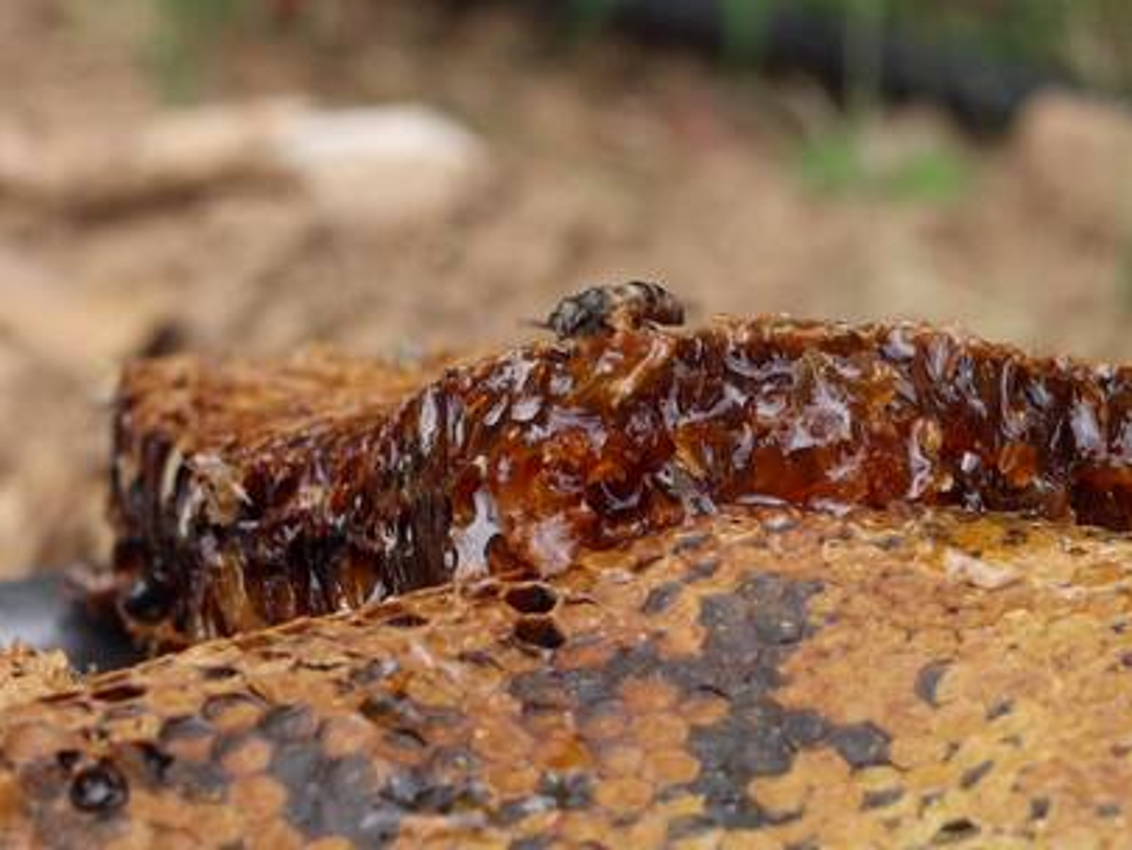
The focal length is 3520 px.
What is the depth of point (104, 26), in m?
0.963
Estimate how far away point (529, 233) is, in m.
0.858
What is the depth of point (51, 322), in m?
0.722
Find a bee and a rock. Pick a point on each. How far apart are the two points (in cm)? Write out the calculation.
Bee: pixel (616, 308), depth ≈ 33.0 cm
Rock: pixel (381, 163), depth ≈ 84.6 cm
Offset in the image plane ≈ 8.7 cm
Depth offset = 84.6 − 33.0 = 51.6 cm
Straight-line distance = √(offset in the image plane² + depth offset²) = √(8.7² + 51.6²) = 52.3 cm
